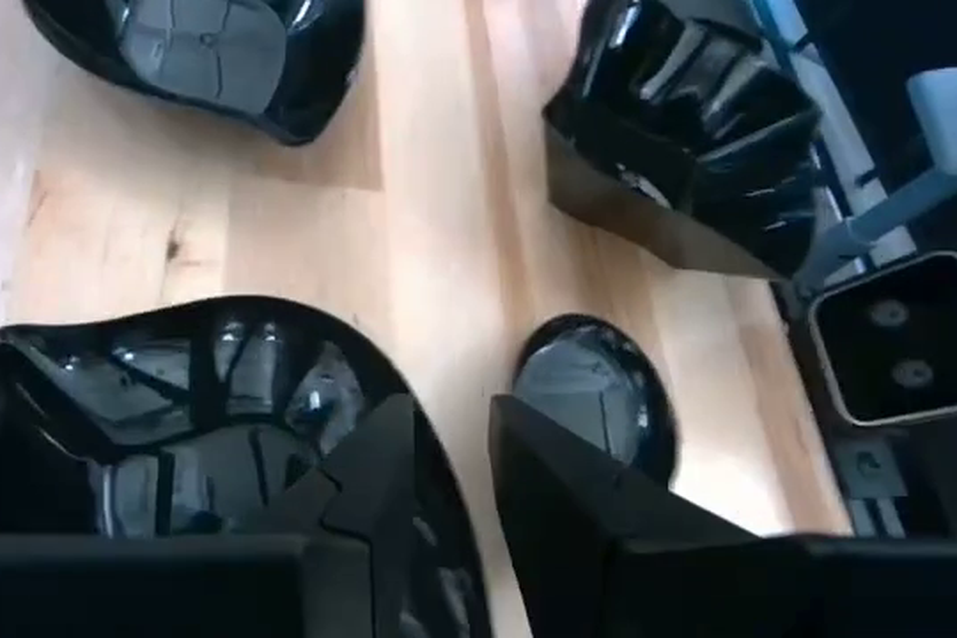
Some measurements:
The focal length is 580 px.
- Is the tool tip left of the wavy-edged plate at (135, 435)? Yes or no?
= No.
